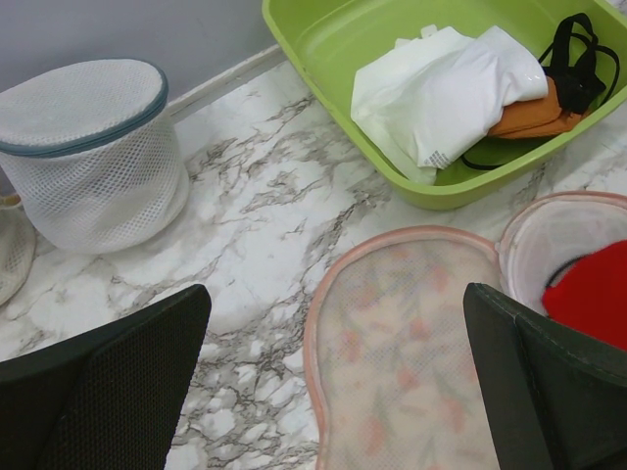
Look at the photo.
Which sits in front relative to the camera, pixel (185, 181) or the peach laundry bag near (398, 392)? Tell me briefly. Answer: Pretty sure it's the peach laundry bag near (398, 392).
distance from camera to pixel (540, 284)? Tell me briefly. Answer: 33.9 cm or so.
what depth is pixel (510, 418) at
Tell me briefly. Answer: 10.3 cm or so.
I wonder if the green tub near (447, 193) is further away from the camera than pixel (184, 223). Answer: No
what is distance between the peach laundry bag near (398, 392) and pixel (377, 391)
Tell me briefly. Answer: Straight line: 1.8 cm.
